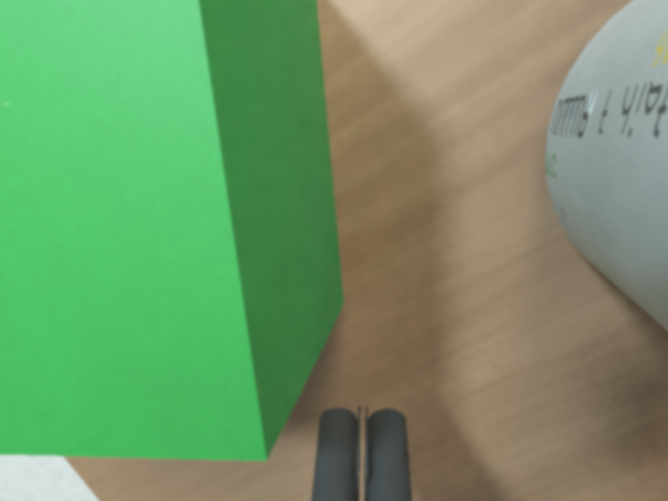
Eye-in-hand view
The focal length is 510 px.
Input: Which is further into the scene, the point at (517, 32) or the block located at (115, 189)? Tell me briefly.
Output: The point at (517, 32).
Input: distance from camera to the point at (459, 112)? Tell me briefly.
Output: Depth: 0.126 metres.
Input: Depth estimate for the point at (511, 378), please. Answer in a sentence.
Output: It's roughly 0.139 metres from the lens.
